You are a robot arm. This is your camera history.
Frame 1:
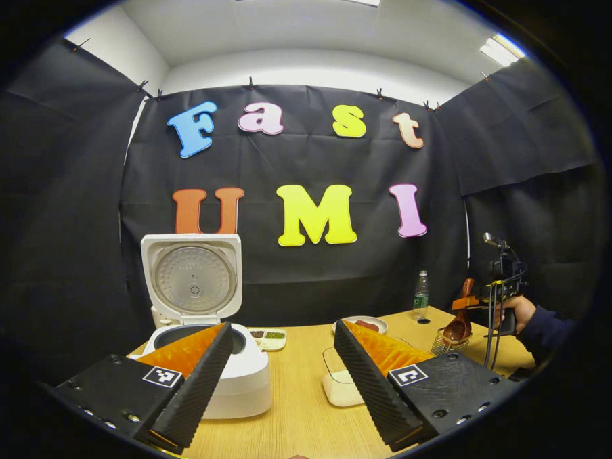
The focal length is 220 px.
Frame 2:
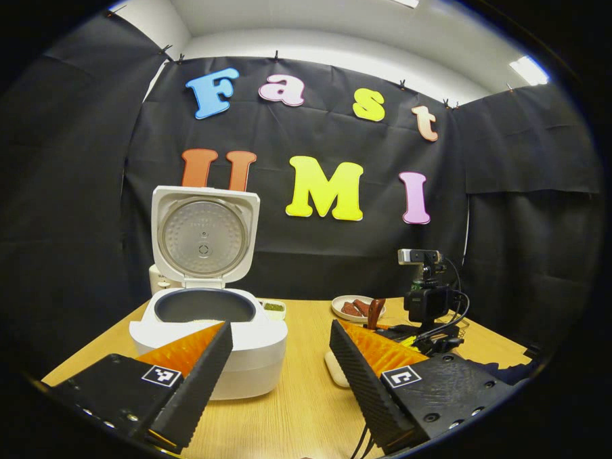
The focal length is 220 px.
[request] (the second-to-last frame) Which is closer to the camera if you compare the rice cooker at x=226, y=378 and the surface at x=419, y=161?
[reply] The rice cooker at x=226, y=378.
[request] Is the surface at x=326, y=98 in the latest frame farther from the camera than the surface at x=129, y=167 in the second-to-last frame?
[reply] Yes.
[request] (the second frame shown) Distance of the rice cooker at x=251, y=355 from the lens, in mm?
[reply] 204mm.
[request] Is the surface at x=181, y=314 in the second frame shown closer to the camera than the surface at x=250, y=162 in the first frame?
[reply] Yes.
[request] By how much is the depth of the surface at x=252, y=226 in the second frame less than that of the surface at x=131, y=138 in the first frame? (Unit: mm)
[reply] 304mm.
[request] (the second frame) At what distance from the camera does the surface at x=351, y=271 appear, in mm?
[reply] 953mm.
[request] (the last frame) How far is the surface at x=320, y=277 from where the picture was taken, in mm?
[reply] 926mm.
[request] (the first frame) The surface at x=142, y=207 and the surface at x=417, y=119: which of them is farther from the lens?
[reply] The surface at x=417, y=119.
